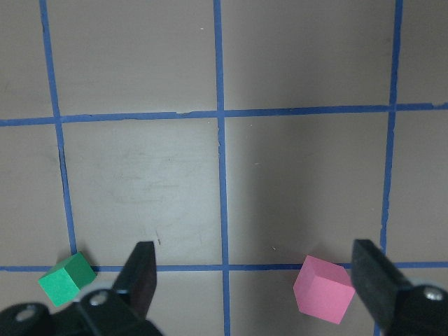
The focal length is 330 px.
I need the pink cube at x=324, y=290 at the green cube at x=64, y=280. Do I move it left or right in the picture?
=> left
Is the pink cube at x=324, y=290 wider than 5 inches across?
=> no
